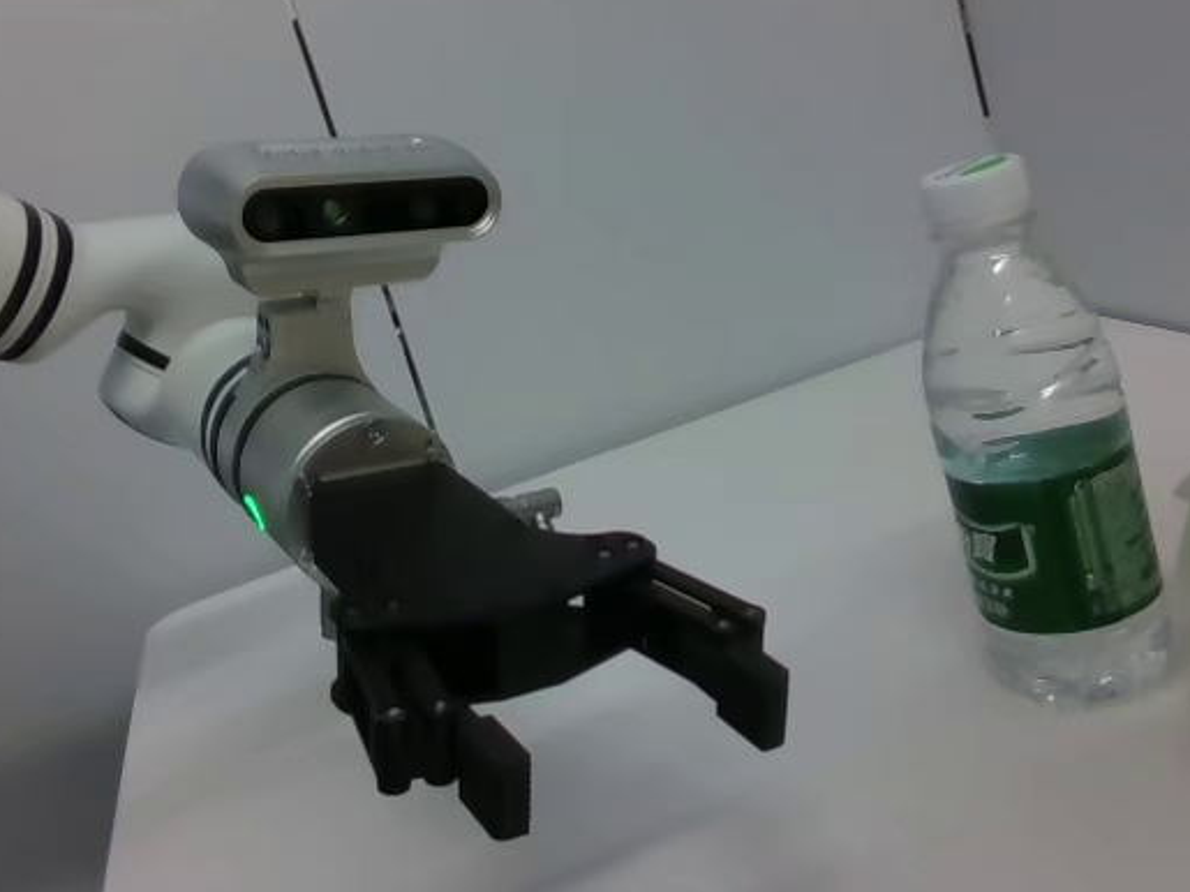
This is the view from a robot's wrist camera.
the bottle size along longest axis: 0.18 meters
